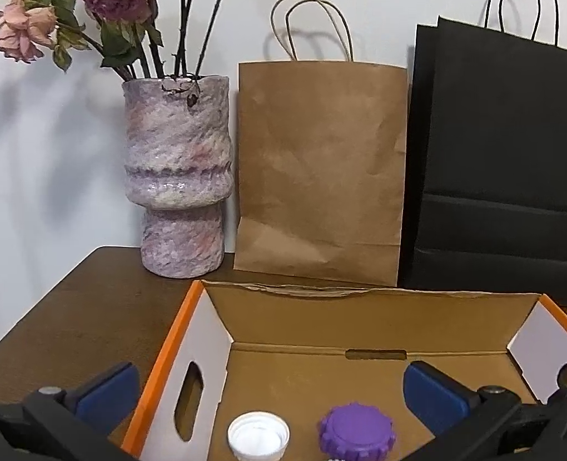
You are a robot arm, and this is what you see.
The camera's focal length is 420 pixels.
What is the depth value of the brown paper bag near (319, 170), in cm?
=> It's about 48.4 centimetres away.
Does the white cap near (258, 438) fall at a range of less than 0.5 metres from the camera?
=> yes
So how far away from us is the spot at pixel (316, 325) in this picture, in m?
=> 0.358 metres or so.
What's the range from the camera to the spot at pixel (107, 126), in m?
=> Looks like 0.551 metres.
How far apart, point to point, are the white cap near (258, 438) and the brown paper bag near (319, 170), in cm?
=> 31.9 centimetres
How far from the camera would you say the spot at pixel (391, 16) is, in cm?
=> It's about 47.3 centimetres away.
